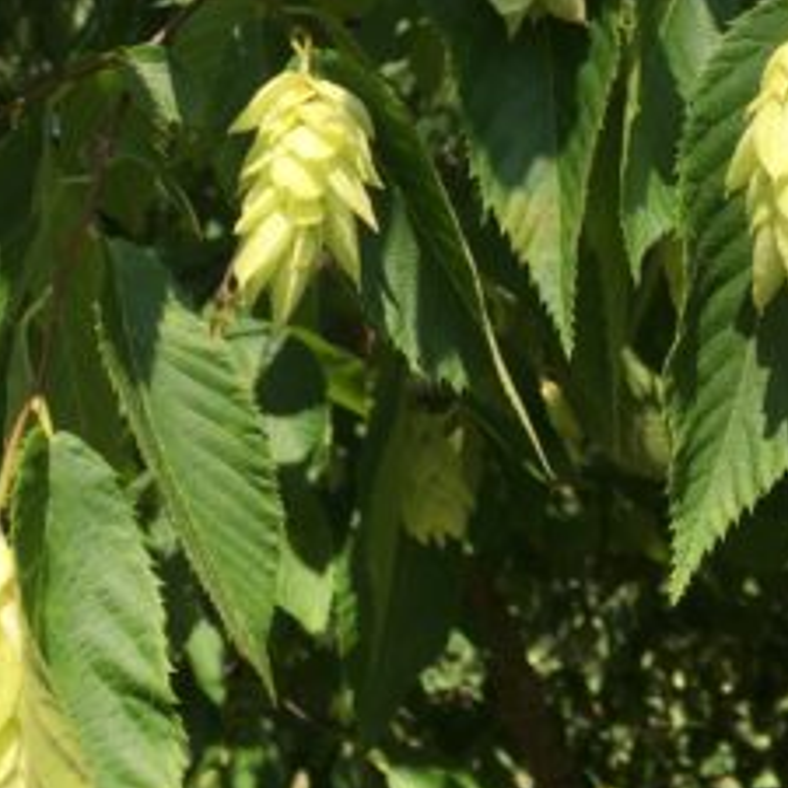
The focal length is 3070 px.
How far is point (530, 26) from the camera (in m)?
0.455
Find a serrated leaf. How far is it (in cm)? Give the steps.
Pixel: (733, 341)
Endpoints: (677, 593), (747, 12)
Span in the image = sqrt((747 - 677)^2 + (593 - 12)^2) = 585 px
Physical span: about 8.0 cm
Distance = focal length * physical span / span in the image = 3070 * 8.0 / 585 = 42.0 cm
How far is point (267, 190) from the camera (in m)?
0.434
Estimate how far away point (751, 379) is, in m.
0.419
